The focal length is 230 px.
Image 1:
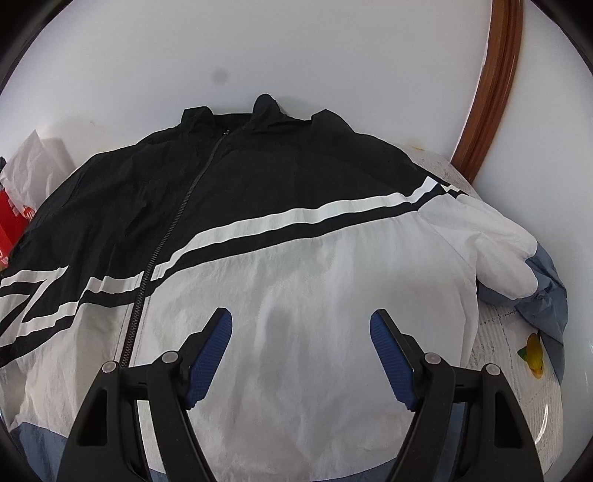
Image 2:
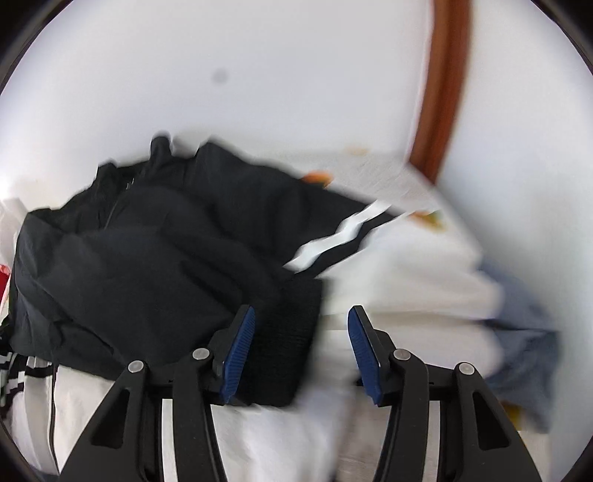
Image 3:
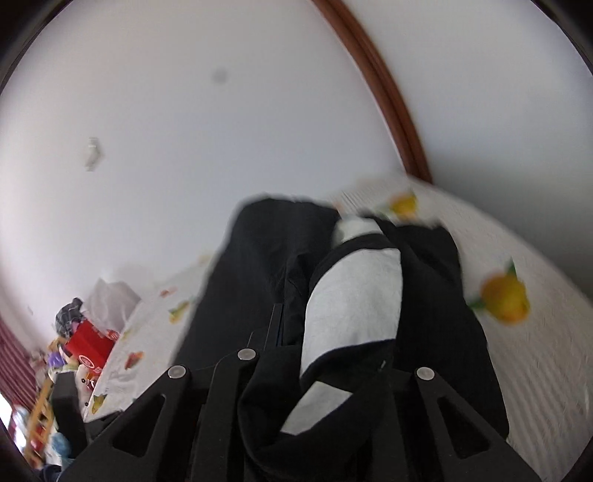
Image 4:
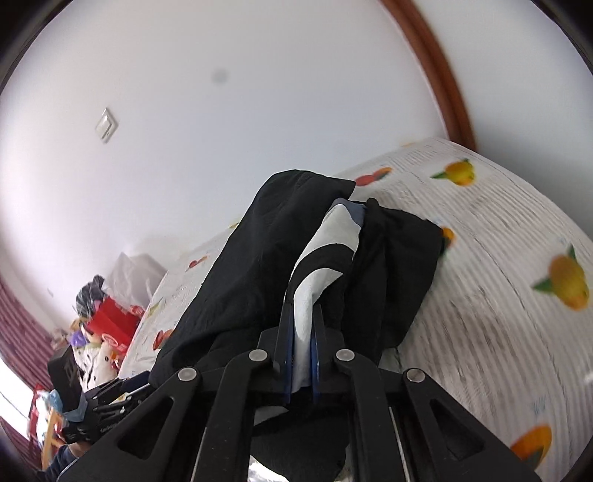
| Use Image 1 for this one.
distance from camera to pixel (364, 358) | 5 inches |
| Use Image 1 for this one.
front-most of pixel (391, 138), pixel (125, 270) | Pixel (125, 270) |
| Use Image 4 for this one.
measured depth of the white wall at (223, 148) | 19 inches |
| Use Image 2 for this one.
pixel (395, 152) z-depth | 16 inches |
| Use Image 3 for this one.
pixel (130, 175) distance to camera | 19 inches |
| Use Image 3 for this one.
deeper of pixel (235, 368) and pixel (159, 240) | Pixel (159, 240) |
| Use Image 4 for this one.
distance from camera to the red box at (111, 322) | 25 inches |
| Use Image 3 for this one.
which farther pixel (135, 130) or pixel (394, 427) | Pixel (135, 130) |
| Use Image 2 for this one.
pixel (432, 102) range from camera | 11 inches |
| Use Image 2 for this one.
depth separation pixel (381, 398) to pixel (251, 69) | 8 inches |
